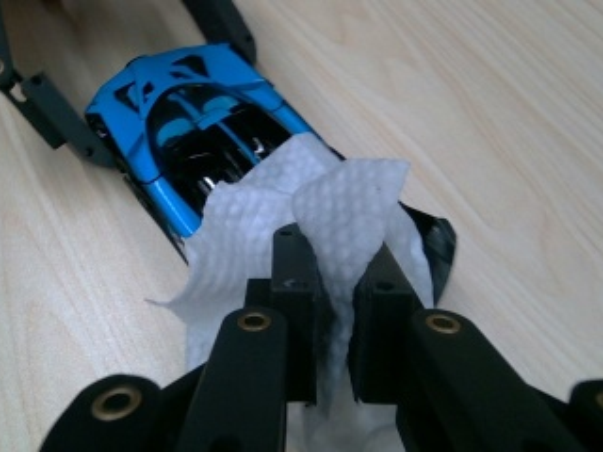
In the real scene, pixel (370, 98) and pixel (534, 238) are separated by 0.089m, point to point.
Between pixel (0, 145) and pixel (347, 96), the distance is 0.150m.
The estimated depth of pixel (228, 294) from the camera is 0.102m.
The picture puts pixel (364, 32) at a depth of 0.206m.
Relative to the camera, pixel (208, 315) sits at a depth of 0.110m.
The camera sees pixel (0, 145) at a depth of 0.164m.
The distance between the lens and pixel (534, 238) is 0.161m.
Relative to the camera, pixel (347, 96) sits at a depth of 0.187m.
